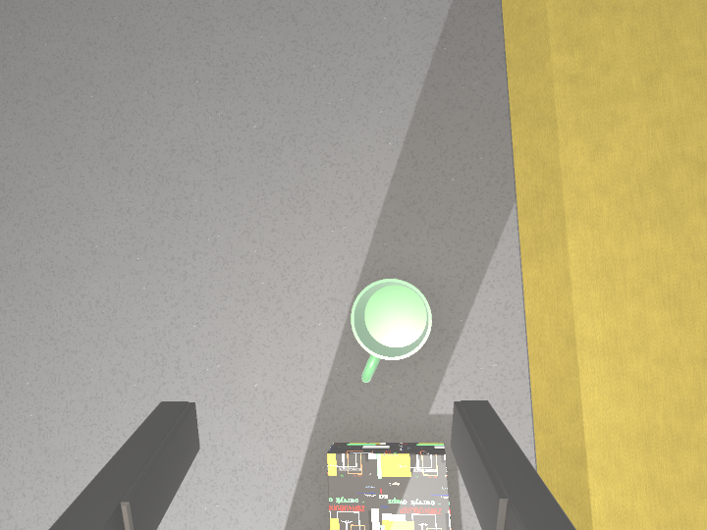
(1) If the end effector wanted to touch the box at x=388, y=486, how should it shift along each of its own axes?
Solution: 50 millimeters to the right / 270 millimeters down / 260 millimeters forward
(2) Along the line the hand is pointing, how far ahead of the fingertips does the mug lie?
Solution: about 347 millimeters
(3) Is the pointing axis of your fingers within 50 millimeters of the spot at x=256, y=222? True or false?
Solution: false
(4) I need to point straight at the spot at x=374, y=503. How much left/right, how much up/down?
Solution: 35 millimeters to the right / 288 millimeters down
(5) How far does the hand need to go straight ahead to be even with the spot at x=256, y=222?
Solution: about 425 millimeters
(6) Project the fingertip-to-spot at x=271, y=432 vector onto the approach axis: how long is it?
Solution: about 331 millimeters
